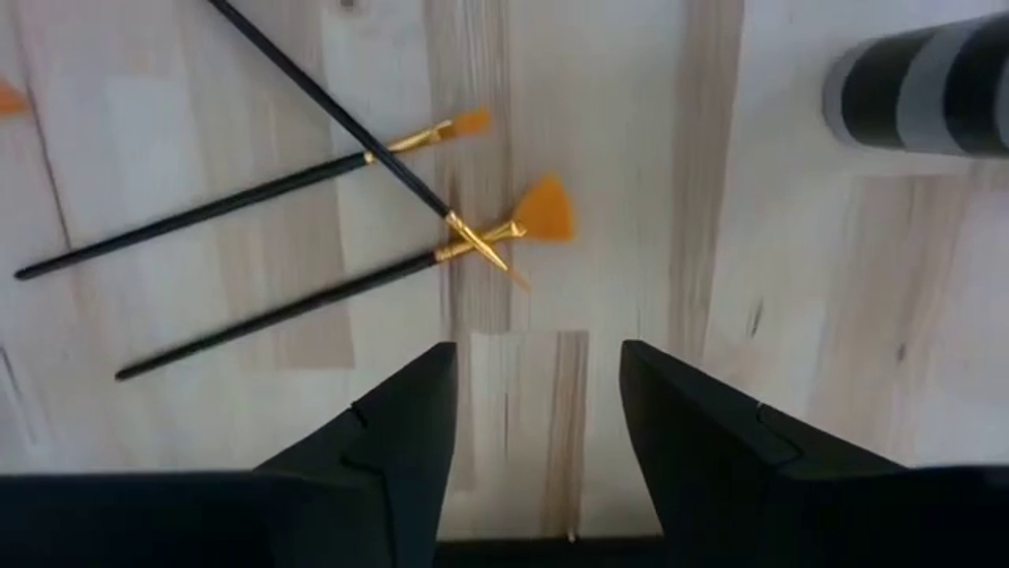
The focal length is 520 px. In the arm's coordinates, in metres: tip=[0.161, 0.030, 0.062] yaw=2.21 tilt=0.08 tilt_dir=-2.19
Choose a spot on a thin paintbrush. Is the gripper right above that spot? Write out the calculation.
Thin paintbrush: pixel (421, 194)
Going straight down, the gripper lands at: (537, 272)
Error right in the image ≈ -0.039 m
Error up in the image ≈ 0.028 m
Image right, in the arm's axes = (cos(yaw), sin(yaw)) = (cos(2.21), sin(2.21)) = (-0.597, 0.803)
Image up, in the arm's axes = (-sin(yaw), cos(yaw)) = (-0.803, -0.597)
Move = error right × image right + error up × image up = -0.039 × (-0.597, 0.803) + 0.028 × (-0.803, -0.597) = (0.001, -0.048) m
Target = tip + move = (0.161, 0.030) + (0.001, -0.048) = (0.162, -0.018) m
Length of the move = √(0.001² + (-0.048)²) = 0.048 m
Lined up (within 0.02 m)? 0.048 ≥ 0.02, so no
